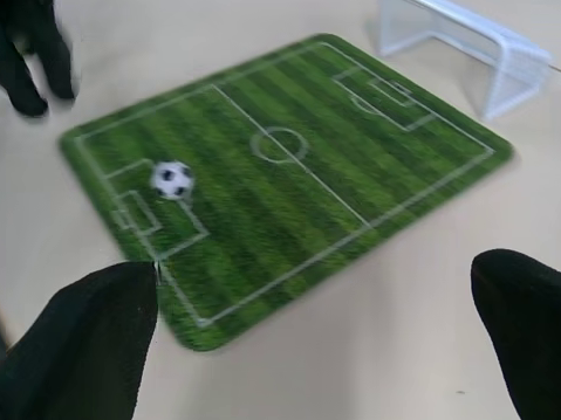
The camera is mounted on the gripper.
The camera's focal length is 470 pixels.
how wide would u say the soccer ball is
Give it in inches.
1.0
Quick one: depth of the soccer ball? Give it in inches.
10.7
